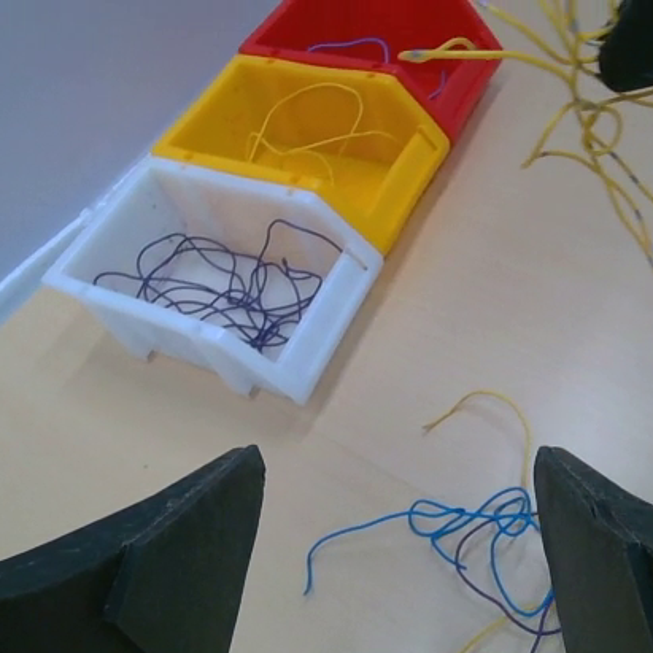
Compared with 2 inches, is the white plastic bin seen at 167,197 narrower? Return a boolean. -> False
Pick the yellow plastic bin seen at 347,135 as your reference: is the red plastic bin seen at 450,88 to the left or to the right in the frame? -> Right
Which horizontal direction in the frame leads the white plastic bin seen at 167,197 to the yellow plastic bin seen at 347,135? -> Right
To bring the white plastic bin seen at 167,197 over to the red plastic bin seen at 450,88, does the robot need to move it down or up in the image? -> Up
